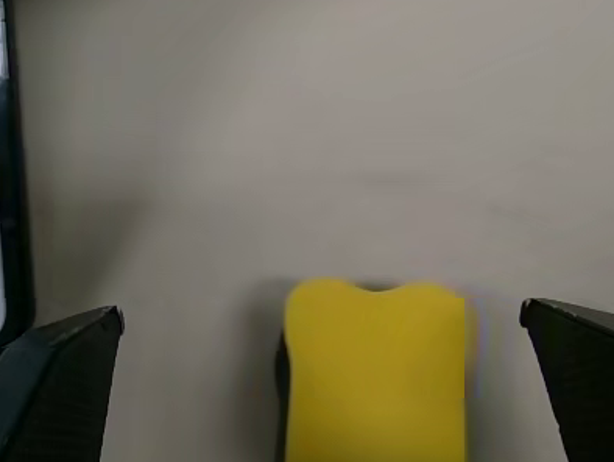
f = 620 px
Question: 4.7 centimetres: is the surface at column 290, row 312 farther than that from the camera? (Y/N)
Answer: Y

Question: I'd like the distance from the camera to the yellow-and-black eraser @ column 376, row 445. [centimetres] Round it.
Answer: 10 centimetres

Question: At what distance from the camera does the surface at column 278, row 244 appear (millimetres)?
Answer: 135 millimetres

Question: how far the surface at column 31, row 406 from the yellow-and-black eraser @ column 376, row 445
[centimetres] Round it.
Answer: 6 centimetres

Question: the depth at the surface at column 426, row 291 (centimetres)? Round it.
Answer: 12 centimetres

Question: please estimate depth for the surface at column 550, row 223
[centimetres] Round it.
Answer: 14 centimetres

